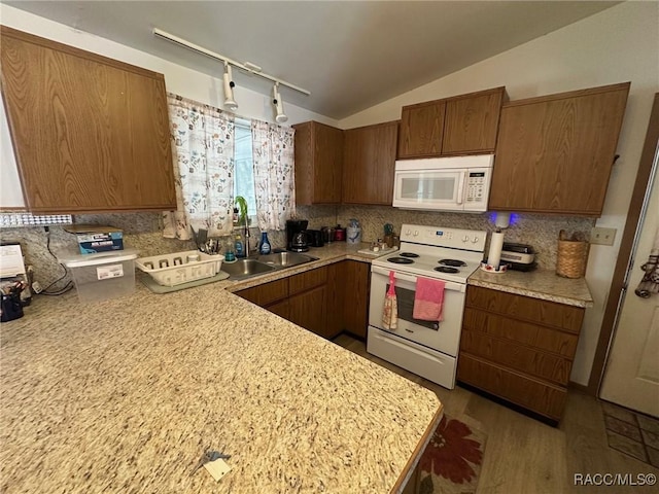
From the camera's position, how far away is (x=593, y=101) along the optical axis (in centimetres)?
146

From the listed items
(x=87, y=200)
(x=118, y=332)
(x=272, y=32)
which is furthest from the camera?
(x=272, y=32)

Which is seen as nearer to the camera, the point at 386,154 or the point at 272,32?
the point at 272,32

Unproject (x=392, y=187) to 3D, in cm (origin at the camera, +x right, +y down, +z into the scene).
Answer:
(58, -54, 232)

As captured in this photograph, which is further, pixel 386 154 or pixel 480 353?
pixel 386 154

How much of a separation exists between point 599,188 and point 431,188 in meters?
0.95

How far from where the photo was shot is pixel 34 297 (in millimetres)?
1272

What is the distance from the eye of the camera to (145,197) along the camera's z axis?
136 centimetres

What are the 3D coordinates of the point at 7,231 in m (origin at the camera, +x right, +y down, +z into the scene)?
(-1.56, -0.08, 1.24)

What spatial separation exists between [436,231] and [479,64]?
1.38 meters

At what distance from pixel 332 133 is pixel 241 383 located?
233 centimetres

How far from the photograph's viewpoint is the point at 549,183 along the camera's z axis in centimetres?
164

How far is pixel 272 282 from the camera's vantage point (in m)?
1.78

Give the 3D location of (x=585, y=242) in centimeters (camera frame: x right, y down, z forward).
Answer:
(174, -3, 173)

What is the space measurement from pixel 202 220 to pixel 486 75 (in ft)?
8.27

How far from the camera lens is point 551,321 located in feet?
4.92

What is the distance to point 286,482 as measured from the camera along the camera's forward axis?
0.47 metres

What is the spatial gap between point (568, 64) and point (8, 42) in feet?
9.86

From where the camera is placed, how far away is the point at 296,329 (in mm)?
1016

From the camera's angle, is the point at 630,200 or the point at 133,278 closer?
the point at 133,278

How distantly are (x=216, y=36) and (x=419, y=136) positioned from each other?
1.53 m

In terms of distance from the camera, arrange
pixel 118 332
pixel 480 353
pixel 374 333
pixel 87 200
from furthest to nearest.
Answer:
pixel 374 333 > pixel 480 353 > pixel 87 200 > pixel 118 332

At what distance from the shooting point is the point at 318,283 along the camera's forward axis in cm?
216
